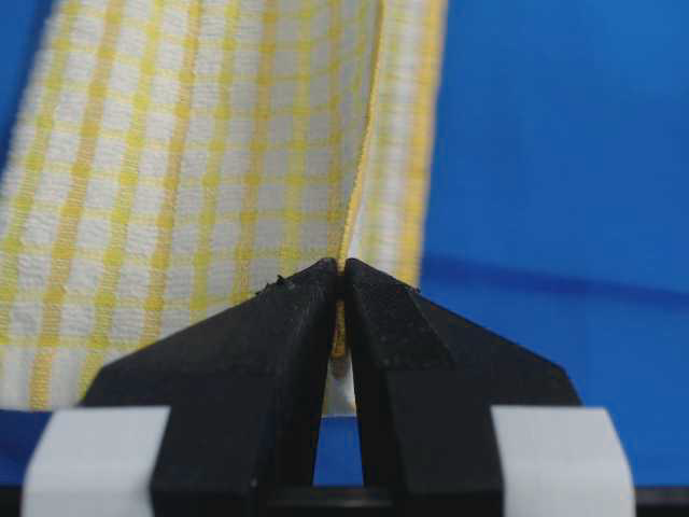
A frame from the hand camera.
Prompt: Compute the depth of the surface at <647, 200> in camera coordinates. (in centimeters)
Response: 27.7 cm.

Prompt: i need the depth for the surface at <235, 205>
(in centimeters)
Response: 21.3 cm.

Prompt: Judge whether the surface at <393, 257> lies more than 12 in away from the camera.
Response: No.

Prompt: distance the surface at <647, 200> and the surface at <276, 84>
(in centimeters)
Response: 15.8 cm.

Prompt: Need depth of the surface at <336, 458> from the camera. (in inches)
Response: 8.4 in.

